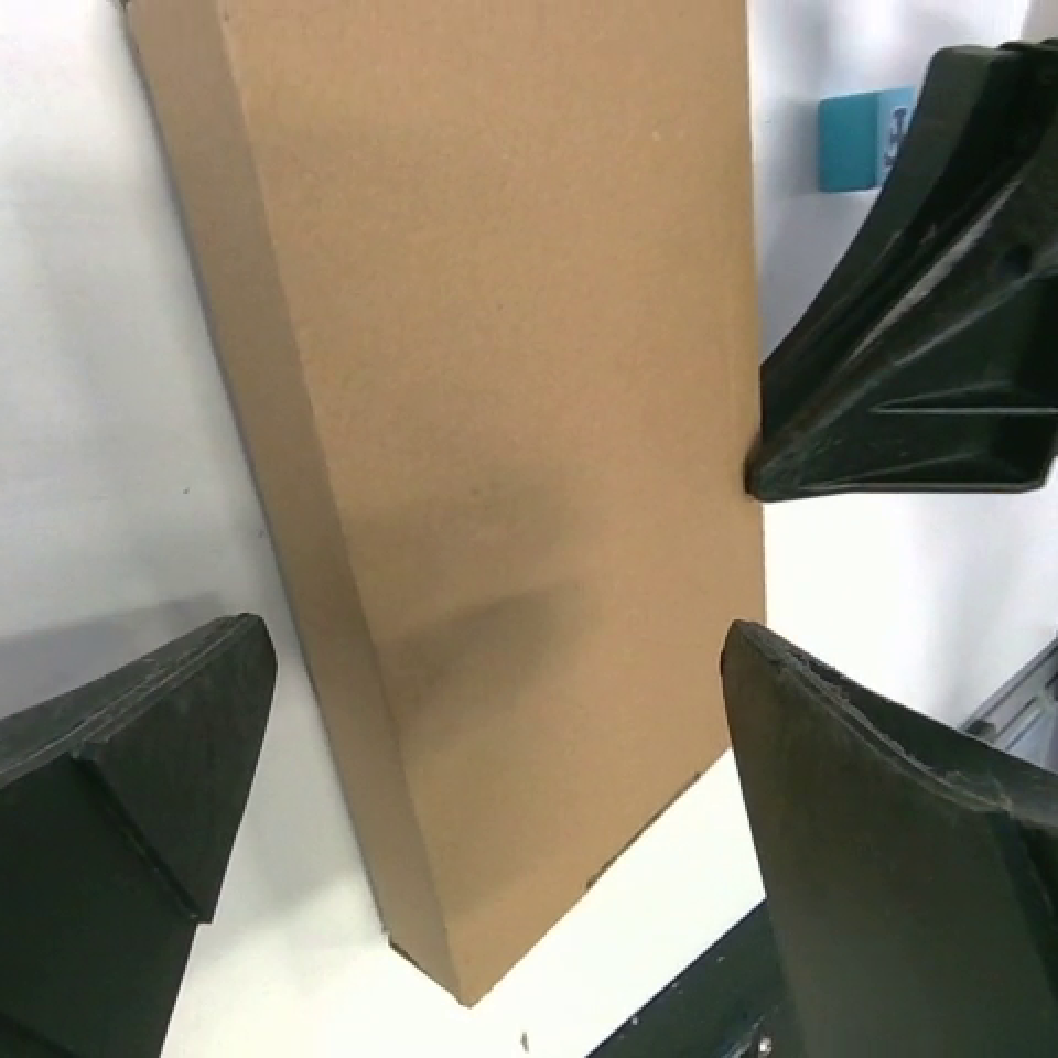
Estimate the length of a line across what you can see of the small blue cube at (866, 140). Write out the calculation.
Actual size: about 2.9 cm
Edge pixels: (866, 93), (866, 188)
Size in pixels = 188 - 93 = 95 px
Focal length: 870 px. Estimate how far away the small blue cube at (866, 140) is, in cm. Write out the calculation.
Distance = focal length * actual size / size in pixels = 870 * 2.9 / 95 = 26.6 cm
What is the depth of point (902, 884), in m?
0.082
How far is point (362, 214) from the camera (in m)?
0.130
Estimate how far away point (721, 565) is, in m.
0.226
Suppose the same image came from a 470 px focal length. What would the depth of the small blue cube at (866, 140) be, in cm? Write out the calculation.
Distance = focal length * actual size / size in pixels = 470 * 2.9 / 95 = 14.3 cm
